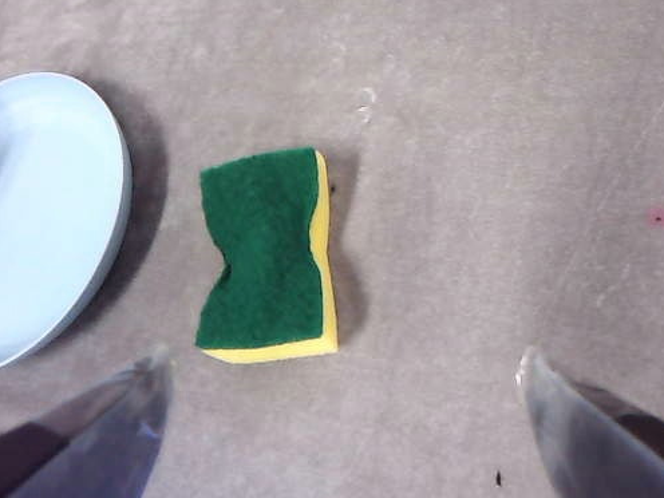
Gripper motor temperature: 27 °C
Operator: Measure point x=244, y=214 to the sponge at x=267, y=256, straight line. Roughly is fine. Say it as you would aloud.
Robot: Three centimetres
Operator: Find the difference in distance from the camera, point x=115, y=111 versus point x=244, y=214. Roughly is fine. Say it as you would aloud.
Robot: Eleven centimetres
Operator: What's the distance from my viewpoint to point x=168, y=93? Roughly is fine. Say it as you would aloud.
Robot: Forty centimetres
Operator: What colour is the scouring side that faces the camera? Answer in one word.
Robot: Green
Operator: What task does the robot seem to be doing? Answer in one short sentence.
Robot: It seems to be reaching down to pick up the sponge.
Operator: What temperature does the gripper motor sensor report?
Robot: 27 °C
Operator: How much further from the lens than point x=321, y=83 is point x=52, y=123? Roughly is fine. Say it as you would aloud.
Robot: Six centimetres
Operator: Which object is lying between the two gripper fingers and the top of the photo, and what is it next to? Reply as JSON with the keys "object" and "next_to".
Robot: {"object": "sponge", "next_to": "plate"}
